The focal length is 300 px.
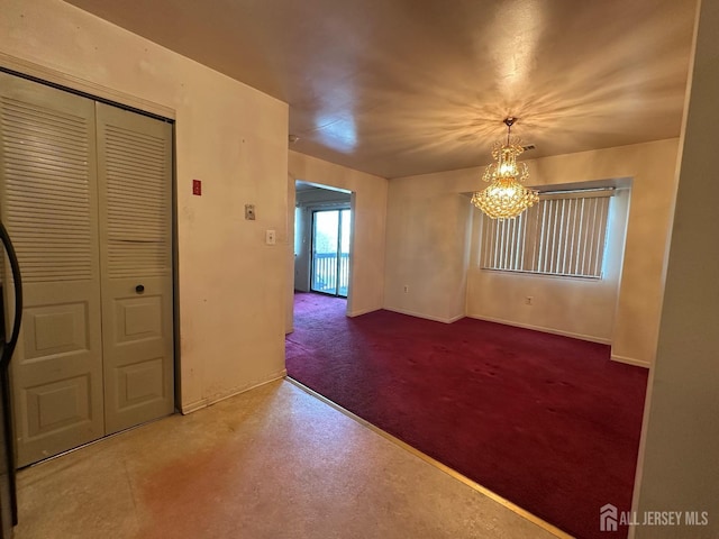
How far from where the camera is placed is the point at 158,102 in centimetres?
178

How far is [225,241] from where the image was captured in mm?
2137

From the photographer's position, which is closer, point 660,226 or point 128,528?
point 128,528

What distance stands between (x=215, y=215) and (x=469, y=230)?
12.7ft

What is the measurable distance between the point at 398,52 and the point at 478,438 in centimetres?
238

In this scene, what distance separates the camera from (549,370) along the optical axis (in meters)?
3.00

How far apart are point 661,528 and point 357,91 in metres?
2.55

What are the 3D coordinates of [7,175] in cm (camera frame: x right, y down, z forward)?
(-161, -43, 137)

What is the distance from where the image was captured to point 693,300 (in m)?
0.79

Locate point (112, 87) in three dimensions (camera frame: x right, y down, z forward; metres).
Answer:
(-1.33, -0.99, 1.62)

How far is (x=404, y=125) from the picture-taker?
276 centimetres

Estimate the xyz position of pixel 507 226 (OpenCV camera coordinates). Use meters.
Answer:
(2.28, -0.67, 4.62)

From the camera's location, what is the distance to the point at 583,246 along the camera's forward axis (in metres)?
3.97

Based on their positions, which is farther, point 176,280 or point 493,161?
point 493,161

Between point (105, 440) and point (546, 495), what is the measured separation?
242 centimetres

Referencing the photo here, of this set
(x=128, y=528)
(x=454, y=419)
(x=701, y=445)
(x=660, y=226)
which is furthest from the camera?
(x=660, y=226)

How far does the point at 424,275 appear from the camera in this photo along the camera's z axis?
4.83m

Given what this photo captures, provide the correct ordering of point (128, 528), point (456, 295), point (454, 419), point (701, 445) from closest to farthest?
1. point (701, 445)
2. point (128, 528)
3. point (454, 419)
4. point (456, 295)

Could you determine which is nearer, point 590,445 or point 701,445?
point 701,445

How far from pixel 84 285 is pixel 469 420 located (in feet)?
8.18

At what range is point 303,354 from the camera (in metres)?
3.20

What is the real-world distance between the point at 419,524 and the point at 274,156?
2445 millimetres

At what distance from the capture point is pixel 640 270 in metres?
3.16
